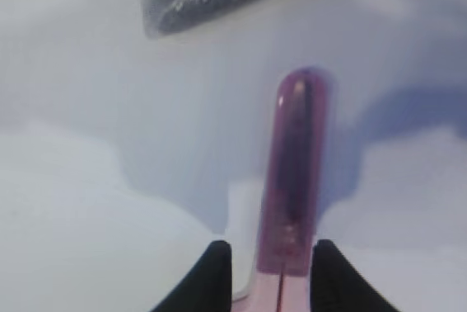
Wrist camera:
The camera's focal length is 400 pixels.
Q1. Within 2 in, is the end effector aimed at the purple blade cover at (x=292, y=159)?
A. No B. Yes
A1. B

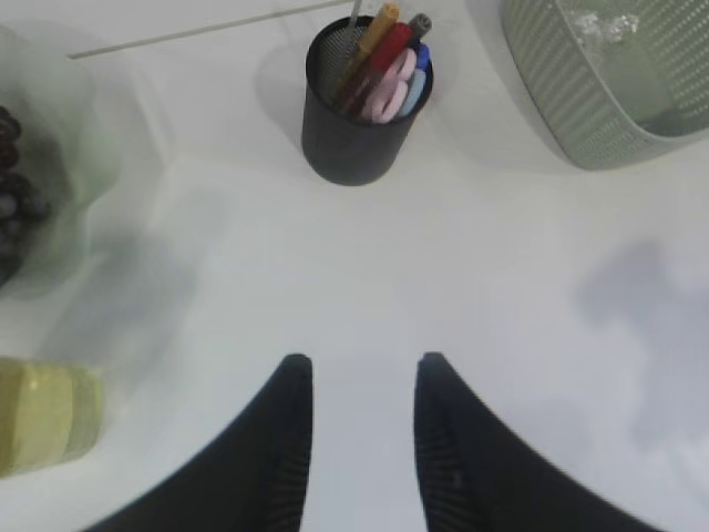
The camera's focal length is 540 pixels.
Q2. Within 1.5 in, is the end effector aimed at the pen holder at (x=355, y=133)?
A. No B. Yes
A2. B

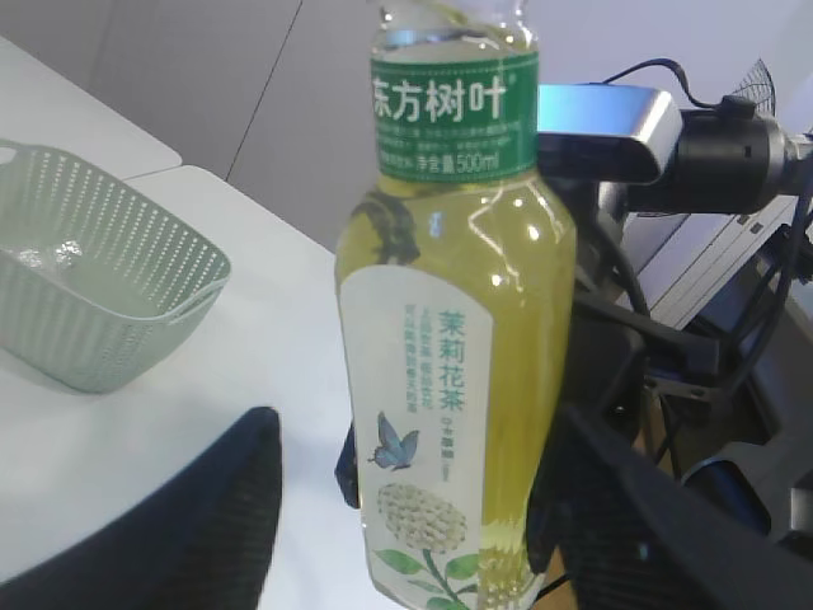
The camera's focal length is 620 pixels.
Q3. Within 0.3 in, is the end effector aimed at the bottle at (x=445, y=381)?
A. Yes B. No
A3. B

